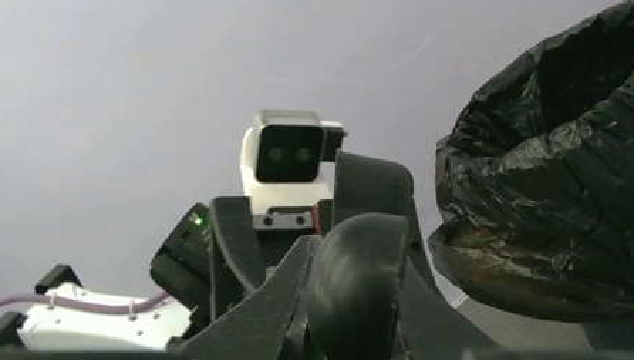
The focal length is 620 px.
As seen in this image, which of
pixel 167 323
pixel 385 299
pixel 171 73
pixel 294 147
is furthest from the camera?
pixel 171 73

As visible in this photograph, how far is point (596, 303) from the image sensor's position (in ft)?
1.539

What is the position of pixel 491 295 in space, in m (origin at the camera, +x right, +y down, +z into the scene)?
(0.149, 0.098, 0.516)

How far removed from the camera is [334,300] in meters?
0.103

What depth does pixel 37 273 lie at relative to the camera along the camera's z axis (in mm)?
867

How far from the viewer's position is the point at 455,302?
34.46 inches

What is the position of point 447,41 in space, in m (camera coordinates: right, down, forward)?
(0.187, -0.197, 0.866)

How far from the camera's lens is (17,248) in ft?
2.802

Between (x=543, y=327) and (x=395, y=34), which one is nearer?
(x=543, y=327)

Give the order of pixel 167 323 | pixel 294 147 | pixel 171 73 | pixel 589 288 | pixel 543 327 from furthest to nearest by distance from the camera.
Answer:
pixel 171 73 → pixel 543 327 → pixel 167 323 → pixel 589 288 → pixel 294 147

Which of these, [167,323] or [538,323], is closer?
[167,323]

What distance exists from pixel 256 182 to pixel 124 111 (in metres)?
0.508

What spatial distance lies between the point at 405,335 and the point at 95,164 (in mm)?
818

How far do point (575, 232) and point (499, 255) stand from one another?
0.070m

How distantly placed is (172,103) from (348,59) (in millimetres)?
247

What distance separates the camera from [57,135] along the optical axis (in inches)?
32.64

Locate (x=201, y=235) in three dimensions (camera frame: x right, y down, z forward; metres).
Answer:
(-0.078, 0.038, 0.427)

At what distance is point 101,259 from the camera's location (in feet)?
2.857

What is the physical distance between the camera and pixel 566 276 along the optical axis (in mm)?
464

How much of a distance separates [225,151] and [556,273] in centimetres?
51.3

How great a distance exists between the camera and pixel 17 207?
0.843m

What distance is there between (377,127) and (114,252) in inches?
15.98

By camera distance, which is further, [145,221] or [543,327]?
[145,221]
